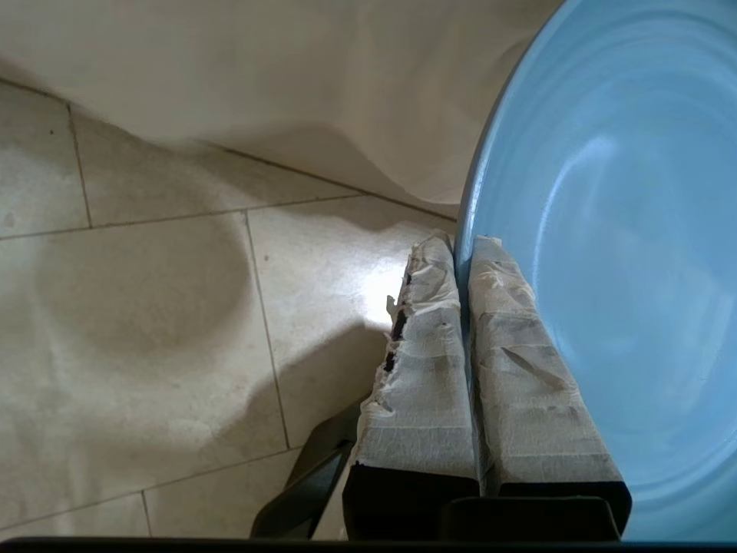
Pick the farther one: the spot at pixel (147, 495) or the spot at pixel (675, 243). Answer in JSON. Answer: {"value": "spot at pixel (147, 495)"}
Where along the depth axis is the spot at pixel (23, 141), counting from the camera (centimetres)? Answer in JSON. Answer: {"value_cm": 61.7}
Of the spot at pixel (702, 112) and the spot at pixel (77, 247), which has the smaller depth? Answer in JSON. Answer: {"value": "spot at pixel (702, 112)"}
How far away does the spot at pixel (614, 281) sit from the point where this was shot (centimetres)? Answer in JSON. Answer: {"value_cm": 16.1}
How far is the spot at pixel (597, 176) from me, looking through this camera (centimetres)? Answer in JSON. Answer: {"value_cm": 15.3}
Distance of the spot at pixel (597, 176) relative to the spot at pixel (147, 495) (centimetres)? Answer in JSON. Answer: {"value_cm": 71.3}
